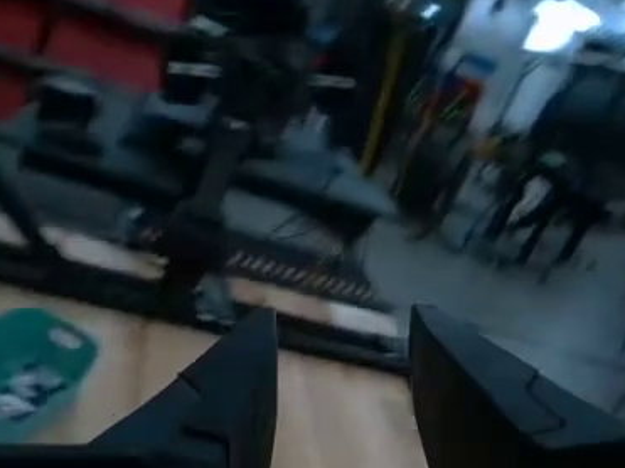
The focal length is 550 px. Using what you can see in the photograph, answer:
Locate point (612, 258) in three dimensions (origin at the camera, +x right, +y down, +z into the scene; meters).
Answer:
(2.409, 0.198, 4.535)

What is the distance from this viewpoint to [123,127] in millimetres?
1156

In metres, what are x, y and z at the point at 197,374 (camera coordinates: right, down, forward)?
(-0.016, 0.019, 0.075)

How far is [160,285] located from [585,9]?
4.27m

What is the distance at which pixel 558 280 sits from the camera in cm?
445.6

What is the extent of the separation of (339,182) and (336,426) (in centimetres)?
59.5

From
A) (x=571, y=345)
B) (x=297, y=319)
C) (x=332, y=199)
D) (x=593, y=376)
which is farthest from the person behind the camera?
(x=571, y=345)

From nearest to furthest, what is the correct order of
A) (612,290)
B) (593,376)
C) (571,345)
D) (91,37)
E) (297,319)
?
(297,319) < (91,37) < (593,376) < (571,345) < (612,290)

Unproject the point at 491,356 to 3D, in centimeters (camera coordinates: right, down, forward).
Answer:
(2.6, 1.8, 8.2)

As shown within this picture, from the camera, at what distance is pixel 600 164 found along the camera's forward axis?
4362 millimetres

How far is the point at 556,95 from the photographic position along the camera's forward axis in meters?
4.25

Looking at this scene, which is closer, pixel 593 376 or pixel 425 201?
pixel 593 376

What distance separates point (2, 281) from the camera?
25.50 inches

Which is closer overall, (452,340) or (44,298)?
(452,340)

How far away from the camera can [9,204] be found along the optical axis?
613mm

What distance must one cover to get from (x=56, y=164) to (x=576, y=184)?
4.31 metres

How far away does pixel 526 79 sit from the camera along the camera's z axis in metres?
4.22

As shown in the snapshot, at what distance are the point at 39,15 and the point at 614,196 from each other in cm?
418.7

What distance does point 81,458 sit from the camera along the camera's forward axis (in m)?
0.03

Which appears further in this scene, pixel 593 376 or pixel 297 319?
pixel 593 376

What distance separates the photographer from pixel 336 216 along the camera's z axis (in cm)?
107.8

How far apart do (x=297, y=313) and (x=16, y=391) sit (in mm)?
440

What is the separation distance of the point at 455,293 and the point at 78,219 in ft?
10.64
